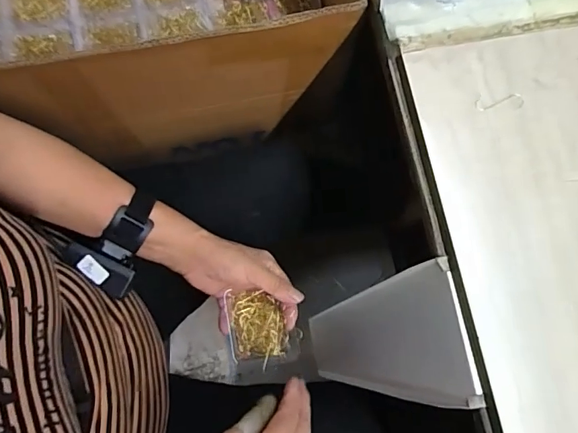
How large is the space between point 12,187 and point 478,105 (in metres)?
0.411

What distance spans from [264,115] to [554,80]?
34.9 centimetres

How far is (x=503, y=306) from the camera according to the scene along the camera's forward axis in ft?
1.184

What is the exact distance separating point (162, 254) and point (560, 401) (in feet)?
1.190

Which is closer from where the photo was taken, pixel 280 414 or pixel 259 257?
pixel 280 414

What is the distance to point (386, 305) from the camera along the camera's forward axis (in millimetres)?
410

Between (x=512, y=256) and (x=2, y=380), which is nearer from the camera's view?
(x=2, y=380)

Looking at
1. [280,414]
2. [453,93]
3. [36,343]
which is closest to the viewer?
[36,343]

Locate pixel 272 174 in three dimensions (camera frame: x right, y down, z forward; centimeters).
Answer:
(-2.1, -5.4, 57.7)

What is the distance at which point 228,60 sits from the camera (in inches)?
18.13

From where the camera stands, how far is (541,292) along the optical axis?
0.361 meters

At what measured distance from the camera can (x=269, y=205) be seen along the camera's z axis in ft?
1.850

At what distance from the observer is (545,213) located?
372 mm

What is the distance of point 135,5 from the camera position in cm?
58.1

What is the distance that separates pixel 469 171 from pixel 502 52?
0.113 metres

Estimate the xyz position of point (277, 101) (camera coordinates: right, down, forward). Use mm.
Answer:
(-15, -149, 581)

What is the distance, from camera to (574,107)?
390 mm

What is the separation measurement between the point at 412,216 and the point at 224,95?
0.323 m

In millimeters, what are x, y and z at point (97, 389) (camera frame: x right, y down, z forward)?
(-161, 145, 375)

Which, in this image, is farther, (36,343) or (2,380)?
(36,343)

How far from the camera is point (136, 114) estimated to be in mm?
532

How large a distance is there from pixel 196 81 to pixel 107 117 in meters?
0.123

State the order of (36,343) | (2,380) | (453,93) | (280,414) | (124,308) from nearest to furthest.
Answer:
(2,380), (36,343), (280,414), (453,93), (124,308)
